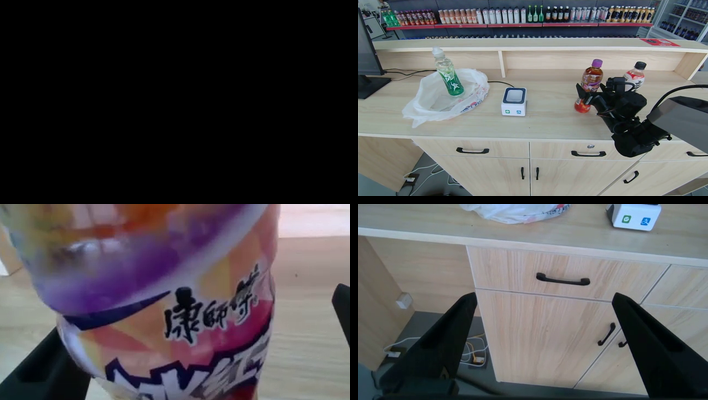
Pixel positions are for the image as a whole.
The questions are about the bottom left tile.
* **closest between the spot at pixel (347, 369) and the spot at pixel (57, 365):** spot at pixel (57, 365)
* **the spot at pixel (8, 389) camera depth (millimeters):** 76
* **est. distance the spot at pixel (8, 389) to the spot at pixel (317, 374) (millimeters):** 164
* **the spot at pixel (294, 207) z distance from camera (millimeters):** 335
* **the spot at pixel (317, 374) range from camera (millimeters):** 171
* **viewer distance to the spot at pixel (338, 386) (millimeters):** 161
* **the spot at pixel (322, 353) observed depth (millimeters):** 183
